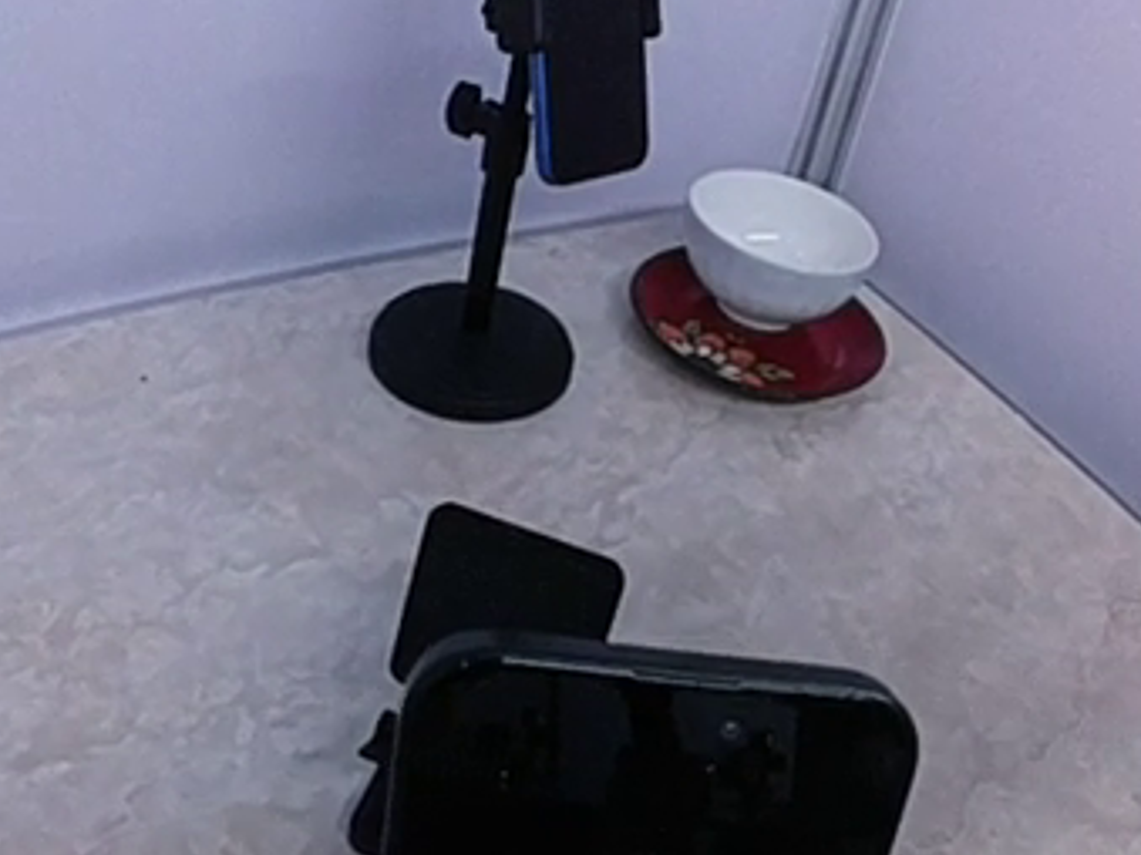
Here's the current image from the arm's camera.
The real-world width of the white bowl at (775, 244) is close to 11 centimetres.
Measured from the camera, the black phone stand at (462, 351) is 63 centimetres away.
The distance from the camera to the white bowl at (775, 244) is 72 centimetres.
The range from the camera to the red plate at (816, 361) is 69 centimetres.
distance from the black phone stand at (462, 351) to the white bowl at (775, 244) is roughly 21 centimetres
